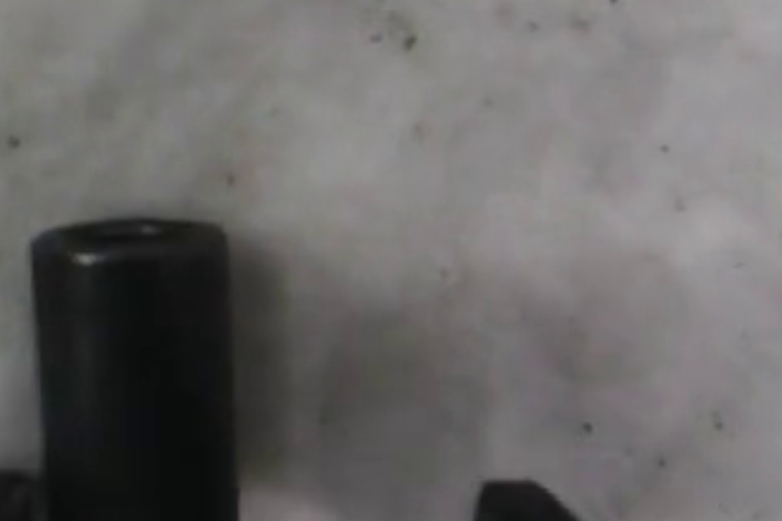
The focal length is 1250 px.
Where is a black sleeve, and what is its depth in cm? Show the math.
Position in the image: (137, 421)
Endpoints: (41, 426), (236, 417)
Size in pixels = √((236 - 41)² + (426 - 417)²) = 195 px
Physical size ≈ 1.7 cm
Distance = focal length · physical size / size in pixels = 1250 · 1.7 / 195 = 10.9 cm
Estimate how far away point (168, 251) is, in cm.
10.6
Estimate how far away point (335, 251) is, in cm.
12.0
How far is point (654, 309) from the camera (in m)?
0.126
